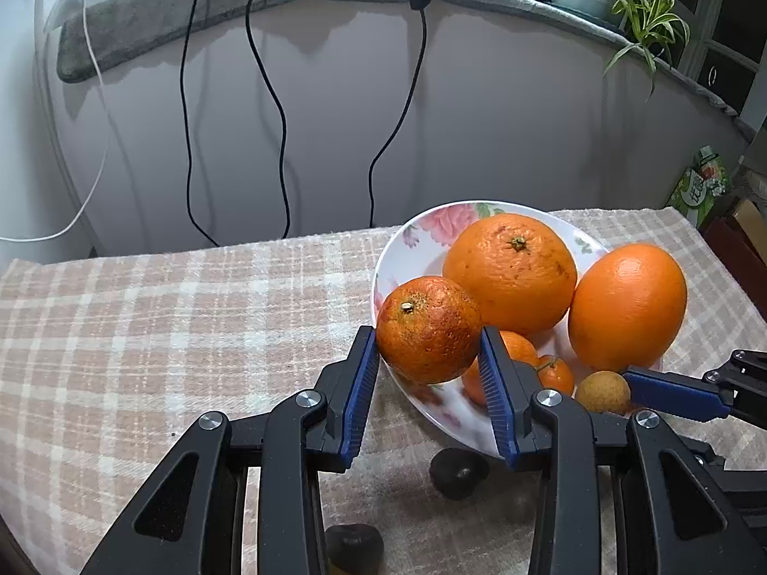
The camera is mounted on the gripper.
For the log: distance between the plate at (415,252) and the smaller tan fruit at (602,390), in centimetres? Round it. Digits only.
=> 13
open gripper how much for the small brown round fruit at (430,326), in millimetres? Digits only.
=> 35
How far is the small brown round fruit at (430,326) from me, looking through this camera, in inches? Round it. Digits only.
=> 4
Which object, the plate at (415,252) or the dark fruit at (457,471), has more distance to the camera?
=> plate
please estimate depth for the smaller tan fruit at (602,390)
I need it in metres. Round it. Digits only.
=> 0.11
